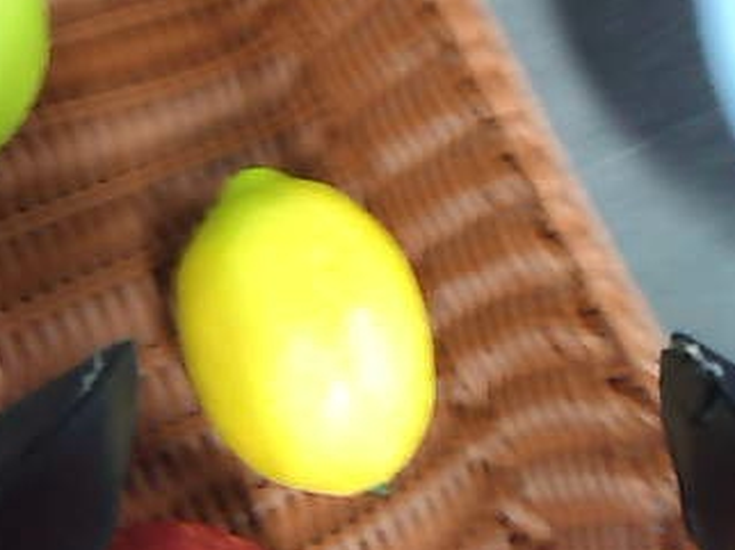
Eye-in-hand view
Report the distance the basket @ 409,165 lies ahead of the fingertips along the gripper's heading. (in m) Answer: That'd be 0.152 metres.
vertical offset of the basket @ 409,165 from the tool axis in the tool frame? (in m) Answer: You'd move 0.029 metres down.
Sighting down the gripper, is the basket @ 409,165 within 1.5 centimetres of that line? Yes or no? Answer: no
